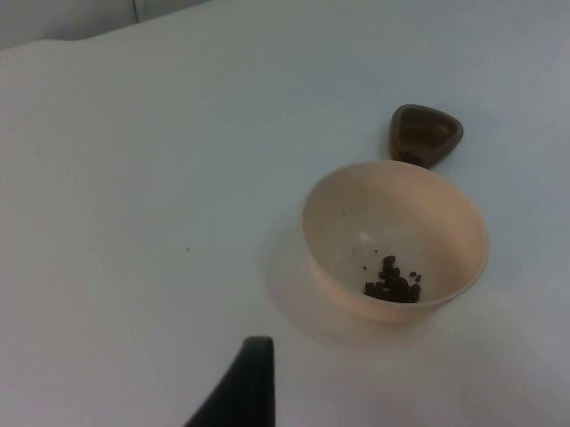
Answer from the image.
1. Pick the farther one: pixel x=142, y=69 or the bowl at x=394, y=240.
Pixel x=142, y=69.
2. Say how much deeper the cup at x=424, y=133 sits than pixel x=115, y=218.
~80mm.
3. How much distance separates the camera from pixel x=108, y=249?
~480mm.
4. From where the camera sits, does pixel x=224, y=350 lie nearer than pixel x=469, y=108?
Yes.
5. how far away is pixel x=222, y=142 from the camera in this shot
~578mm.
6. i need the depth for pixel x=132, y=385
~400mm.
7. What's the 3D distance pixel x=142, y=69 to the bowl at x=394, y=240?
~372mm.
